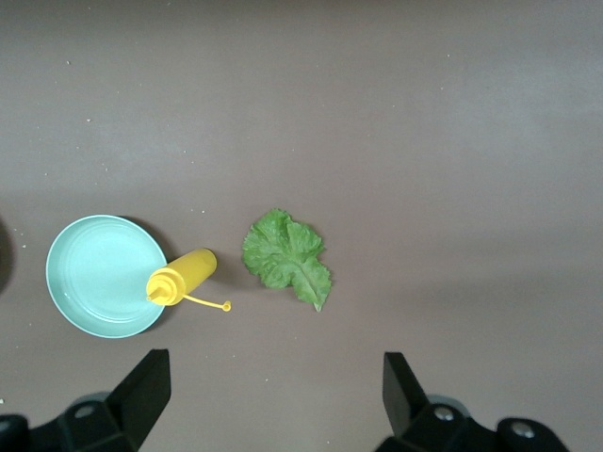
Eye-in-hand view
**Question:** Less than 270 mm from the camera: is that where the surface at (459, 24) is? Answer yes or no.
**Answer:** no

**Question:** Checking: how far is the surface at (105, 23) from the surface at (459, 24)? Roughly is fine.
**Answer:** approx 513 mm

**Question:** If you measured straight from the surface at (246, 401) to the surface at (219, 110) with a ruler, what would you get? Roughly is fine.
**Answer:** Approximately 472 mm.

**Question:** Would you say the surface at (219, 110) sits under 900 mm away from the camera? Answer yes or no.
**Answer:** yes

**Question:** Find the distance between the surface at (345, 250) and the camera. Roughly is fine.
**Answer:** 563 mm from the camera.

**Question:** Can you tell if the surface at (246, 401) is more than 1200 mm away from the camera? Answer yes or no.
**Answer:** no

